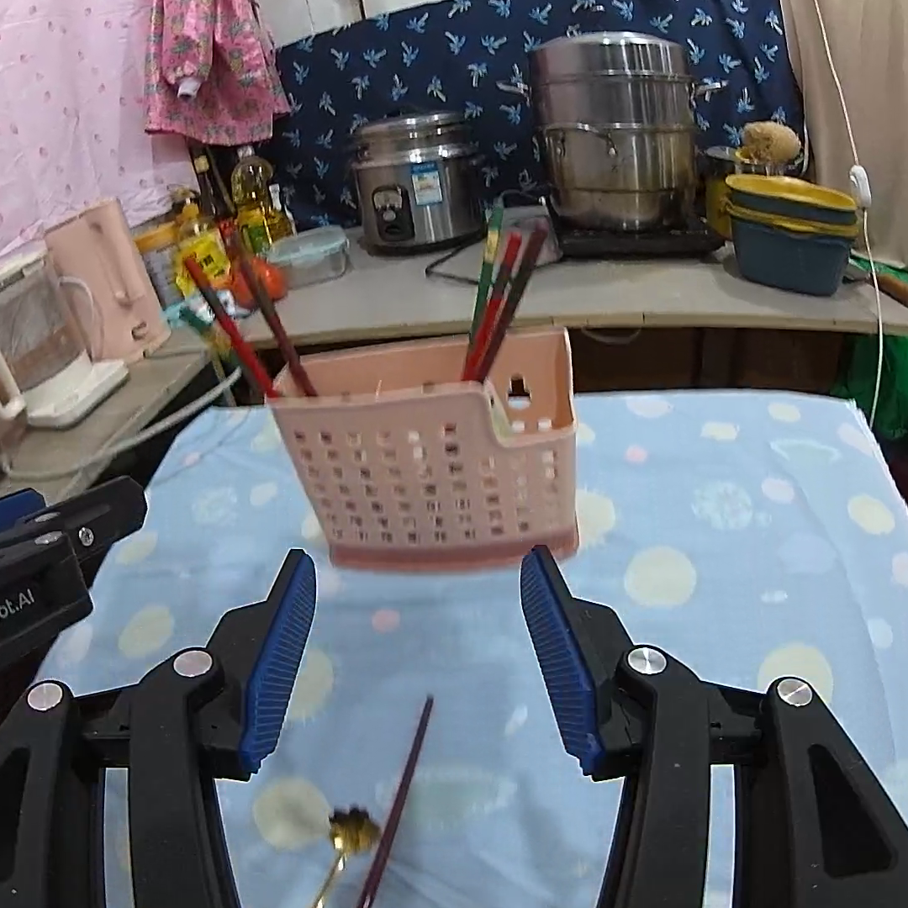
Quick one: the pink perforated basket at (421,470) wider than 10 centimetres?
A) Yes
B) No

A

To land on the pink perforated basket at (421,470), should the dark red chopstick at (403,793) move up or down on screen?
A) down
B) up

B

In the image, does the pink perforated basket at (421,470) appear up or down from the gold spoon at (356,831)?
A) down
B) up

B

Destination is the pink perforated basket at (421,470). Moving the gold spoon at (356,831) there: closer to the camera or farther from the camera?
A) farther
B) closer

A

